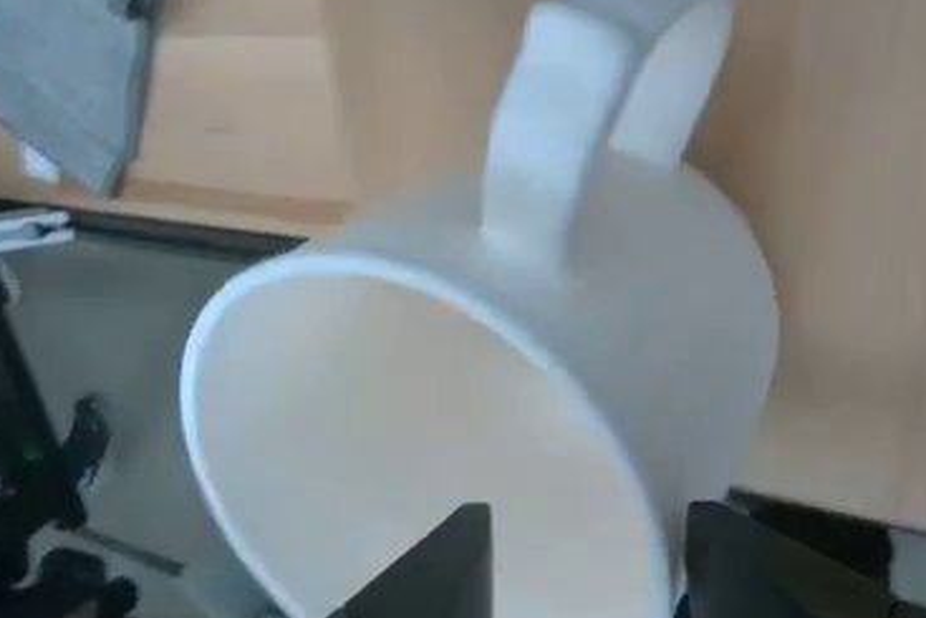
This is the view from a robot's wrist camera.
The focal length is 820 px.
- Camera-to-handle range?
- 11.0 centimetres
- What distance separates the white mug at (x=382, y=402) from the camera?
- 17.1 centimetres
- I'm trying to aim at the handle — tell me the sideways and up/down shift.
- right by 0.3 centimetres and up by 5.6 centimetres
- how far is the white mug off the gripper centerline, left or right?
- left by 3.8 centimetres
